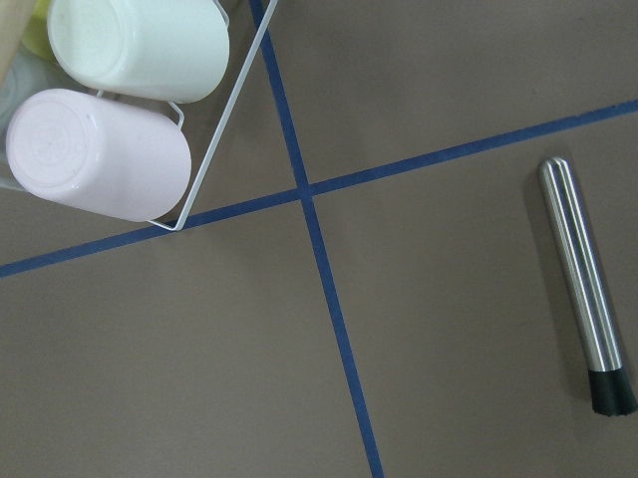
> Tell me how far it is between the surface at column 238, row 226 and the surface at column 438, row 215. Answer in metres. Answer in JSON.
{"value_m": 0.167}
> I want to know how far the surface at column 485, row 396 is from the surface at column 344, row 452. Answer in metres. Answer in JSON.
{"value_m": 0.127}
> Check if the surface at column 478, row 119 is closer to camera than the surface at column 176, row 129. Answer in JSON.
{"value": false}
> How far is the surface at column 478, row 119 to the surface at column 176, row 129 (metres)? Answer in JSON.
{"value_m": 0.241}
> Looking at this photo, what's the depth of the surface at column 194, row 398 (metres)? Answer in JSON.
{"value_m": 0.392}
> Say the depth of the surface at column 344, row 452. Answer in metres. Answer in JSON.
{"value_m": 0.388}
